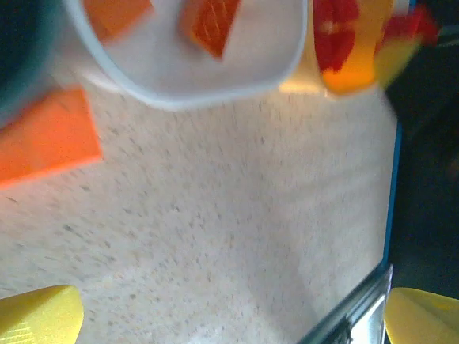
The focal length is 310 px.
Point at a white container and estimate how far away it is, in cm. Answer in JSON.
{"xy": [153, 65], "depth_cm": 20.5}
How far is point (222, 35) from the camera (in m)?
0.216
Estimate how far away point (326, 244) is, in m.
0.443
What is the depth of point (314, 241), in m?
0.414
